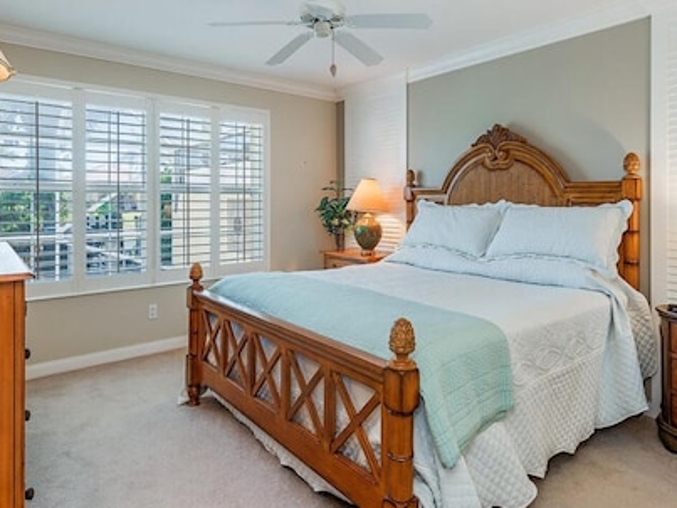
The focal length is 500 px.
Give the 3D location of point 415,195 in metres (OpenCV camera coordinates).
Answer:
(0.73, -0.56, 4.66)

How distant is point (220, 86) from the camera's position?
4.65 metres

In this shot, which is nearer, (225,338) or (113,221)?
(225,338)

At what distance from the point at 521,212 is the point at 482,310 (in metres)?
1.27

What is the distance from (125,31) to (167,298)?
2.27 m

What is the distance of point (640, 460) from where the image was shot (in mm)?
2675

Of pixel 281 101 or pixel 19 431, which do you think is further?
pixel 281 101

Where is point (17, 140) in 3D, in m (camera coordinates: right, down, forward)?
(-2.38, -0.85, 3.68)

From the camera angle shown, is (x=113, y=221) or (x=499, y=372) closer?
(x=499, y=372)

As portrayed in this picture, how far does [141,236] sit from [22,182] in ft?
3.23

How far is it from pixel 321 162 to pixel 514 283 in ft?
9.85

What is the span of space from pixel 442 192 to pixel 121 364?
3.06m

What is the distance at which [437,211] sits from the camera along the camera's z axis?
12.9 feet

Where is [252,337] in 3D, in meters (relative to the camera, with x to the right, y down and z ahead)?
(-0.46, 0.43, 2.75)

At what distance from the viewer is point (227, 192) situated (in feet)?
15.9

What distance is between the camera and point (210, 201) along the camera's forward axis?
473 centimetres

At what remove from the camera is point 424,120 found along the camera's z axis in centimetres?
460

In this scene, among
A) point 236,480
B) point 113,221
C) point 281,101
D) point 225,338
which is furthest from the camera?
point 281,101

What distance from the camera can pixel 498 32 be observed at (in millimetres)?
3643

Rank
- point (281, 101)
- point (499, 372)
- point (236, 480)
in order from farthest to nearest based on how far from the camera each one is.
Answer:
1. point (281, 101)
2. point (236, 480)
3. point (499, 372)

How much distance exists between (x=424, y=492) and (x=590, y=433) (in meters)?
1.32

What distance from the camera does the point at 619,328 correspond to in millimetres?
2760

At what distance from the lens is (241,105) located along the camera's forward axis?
480 cm
